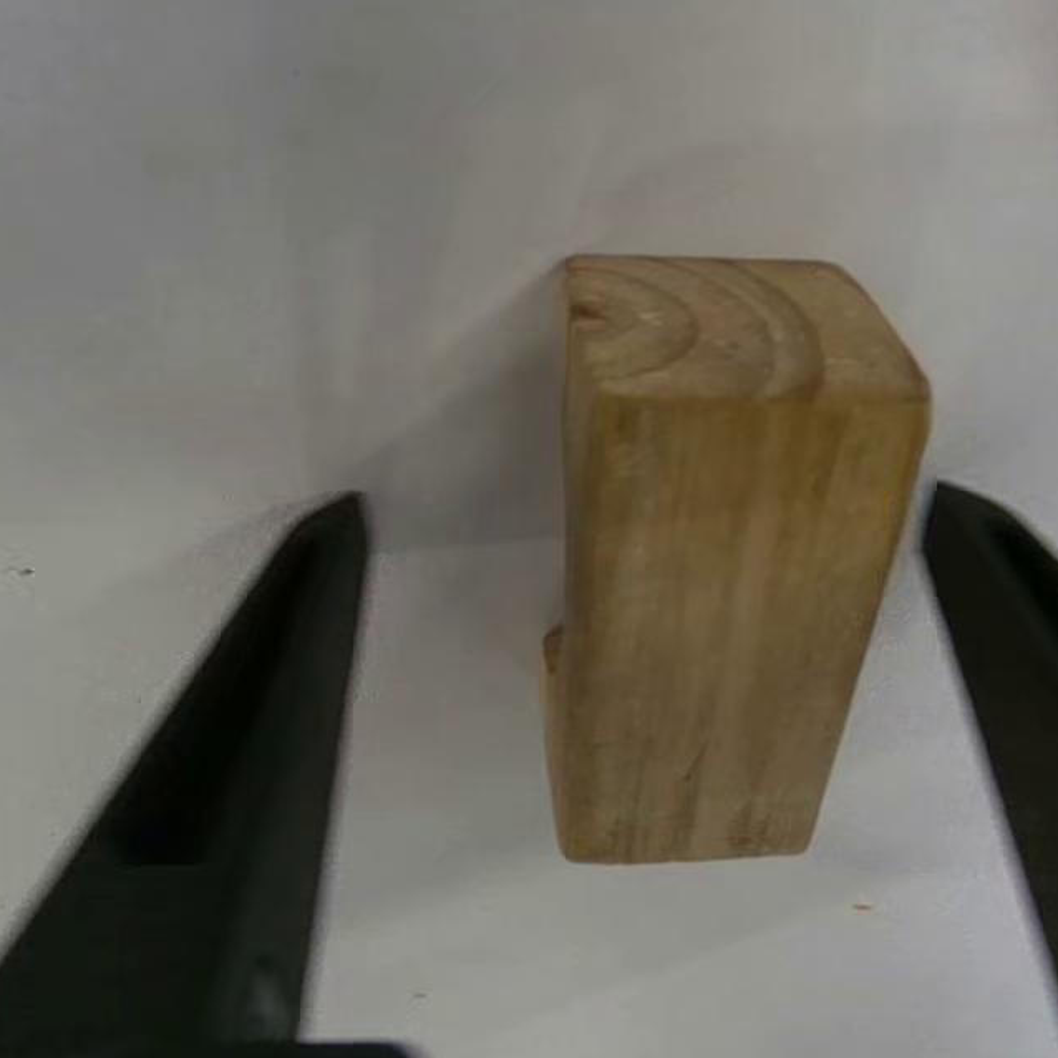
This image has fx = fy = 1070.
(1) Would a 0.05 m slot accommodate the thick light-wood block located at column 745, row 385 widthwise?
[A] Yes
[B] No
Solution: [A] Yes
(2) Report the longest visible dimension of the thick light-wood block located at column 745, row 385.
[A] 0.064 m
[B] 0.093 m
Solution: [A] 0.064 m
